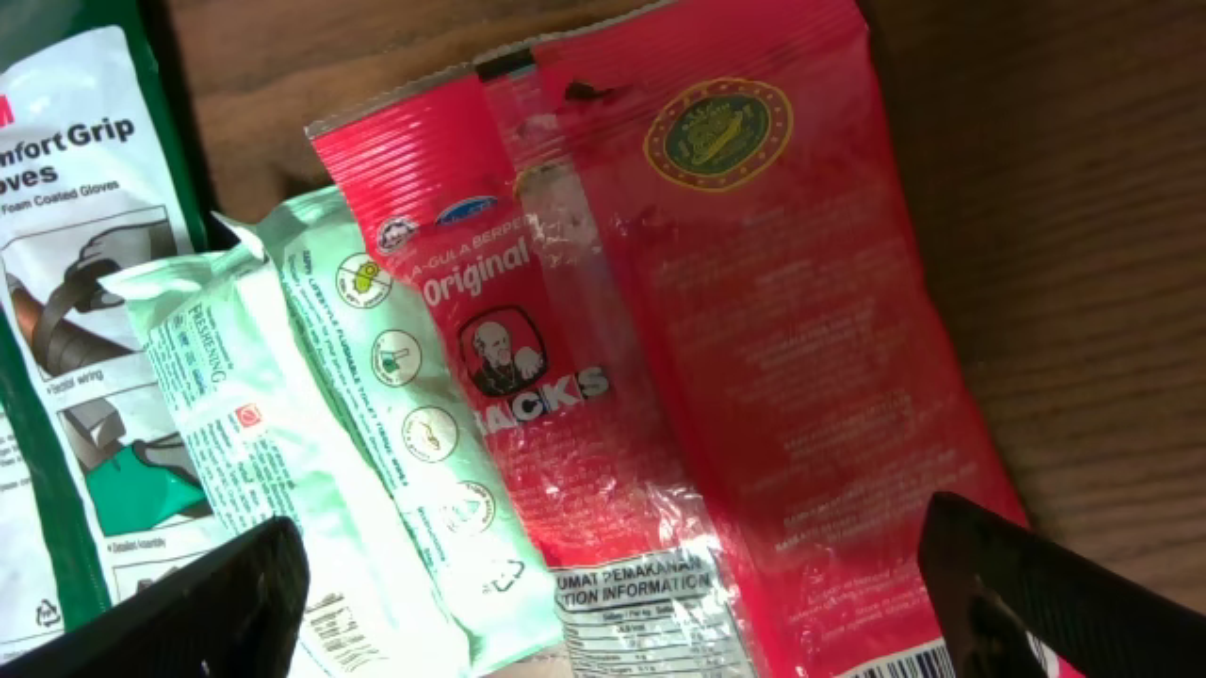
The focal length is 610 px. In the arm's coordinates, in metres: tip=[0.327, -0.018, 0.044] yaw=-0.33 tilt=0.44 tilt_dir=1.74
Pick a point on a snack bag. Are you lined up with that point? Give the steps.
Snack bag: at (756, 300)
Going straight down, the gripper lands at: (626, 507)
Gap right in the picture: about 0.024 m
Gap up in the picture: about 0.041 m
Picture right, in the arm's axes = (cos(yaw), sin(yaw)) = (cos(-0.33), sin(-0.33)) = (0.946, -0.324)
Picture up, in the arm's axes = (-sin(yaw), cos(yaw)) = (0.324, 0.946)
Move = gap right * picture right + gap up * picture up = 0.024 * (0.946, -0.324) + 0.041 * (0.324, 0.946) = (0.036, 0.031) m
New position = tip + move = (0.327, -0.018) + (0.036, 0.031) = (0.363, 0.013) m
Distance to move = sqrt(0.036^2 + 0.031^2) = 0.048 m
Lined up (within 0.02 m)? 0.048 >= 0.02, so no
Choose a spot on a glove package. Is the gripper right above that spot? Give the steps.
Glove package: at (78, 283)
Going straight down, the gripper lands at: (626, 507)
Gap right in the picture: about -0.152 m
Gap up in the picture: about 0.044 m
Picture right, in the arm's axes = (cos(yaw), sin(yaw)) = (cos(-0.33), sin(-0.33)) = (0.946, -0.324)
Picture up, in the arm's axes = (-sin(yaw), cos(yaw)) = (0.324, 0.946)
Move = gap right * picture right + gap up * picture up = -0.152 * (0.946, -0.324) + 0.044 * (0.324, 0.946) = (-0.130, 0.091) m
New position = tip + move = (0.327, -0.018) + (-0.130, 0.091) = (0.197, 0.073) m
Distance to move = sqrt((-0.130)^2 + 0.091^2) = 0.159 m
Lined up (within 0.02 m)? 0.159 >= 0.02, so no
